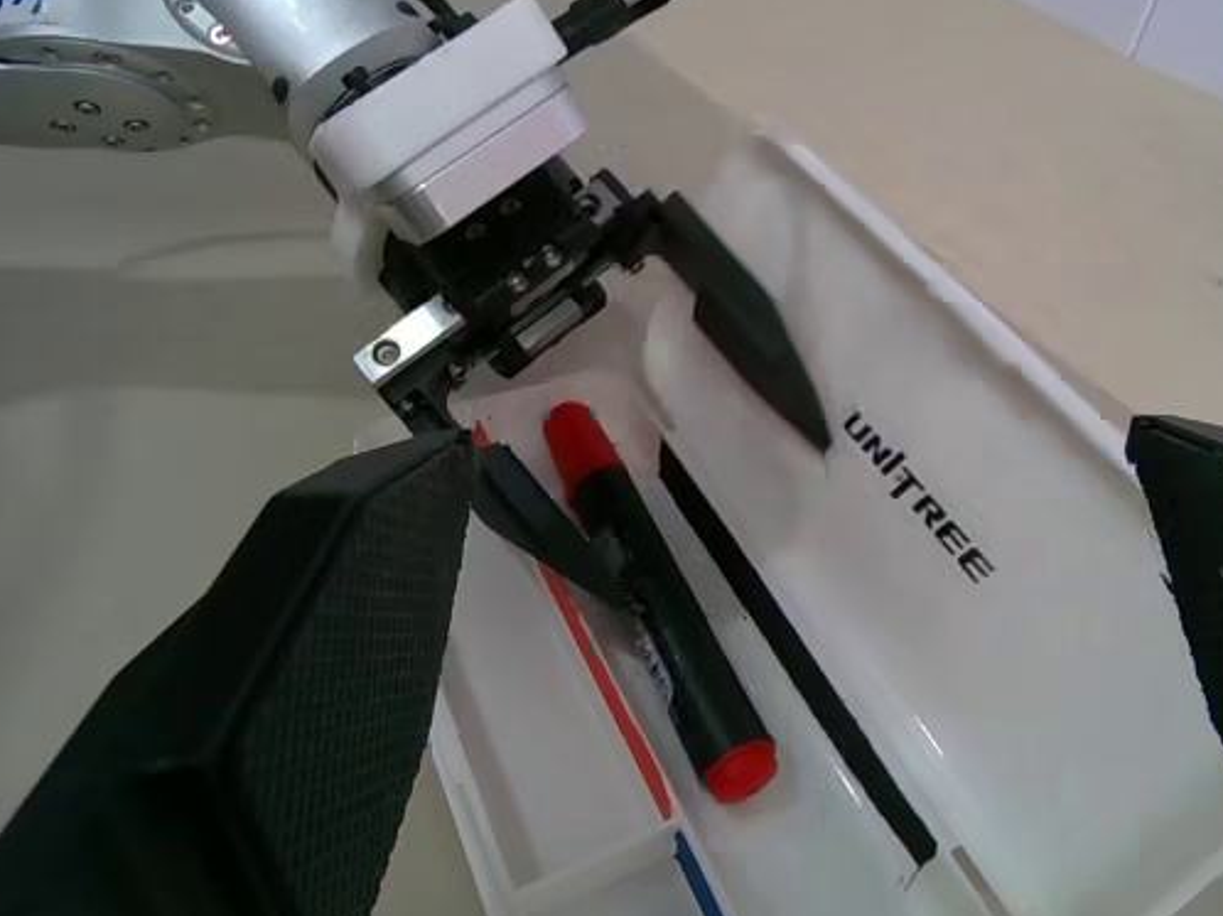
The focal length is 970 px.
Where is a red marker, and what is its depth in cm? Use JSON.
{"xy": [728, 742], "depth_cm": 22.0}
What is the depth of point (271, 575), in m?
0.066
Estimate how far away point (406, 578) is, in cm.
8.3
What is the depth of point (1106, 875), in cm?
19.8
